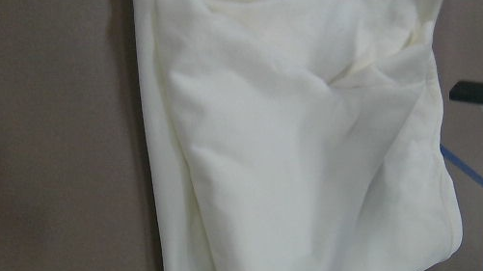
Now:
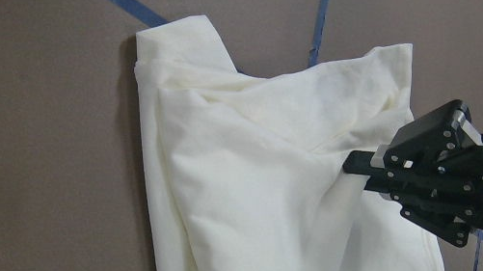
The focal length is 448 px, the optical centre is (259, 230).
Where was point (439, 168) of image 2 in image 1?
moved
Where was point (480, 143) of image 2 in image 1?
moved
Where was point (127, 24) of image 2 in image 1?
out of view
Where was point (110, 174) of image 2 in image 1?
[102, 94]
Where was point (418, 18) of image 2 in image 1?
out of view
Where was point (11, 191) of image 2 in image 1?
out of view
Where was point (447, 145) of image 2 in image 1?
moved
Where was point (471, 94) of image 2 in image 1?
out of view
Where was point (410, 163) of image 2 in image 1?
moved
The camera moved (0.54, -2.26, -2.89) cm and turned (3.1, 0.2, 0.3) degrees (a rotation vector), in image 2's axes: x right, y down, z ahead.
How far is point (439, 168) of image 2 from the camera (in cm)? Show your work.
Match in image 1: it moved, so can't triangulate
Estimated depth ≈ 30.3 cm
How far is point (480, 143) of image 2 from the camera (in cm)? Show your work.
Match in image 1: it moved, so can't triangulate
Estimated depth ≈ 28.6 cm
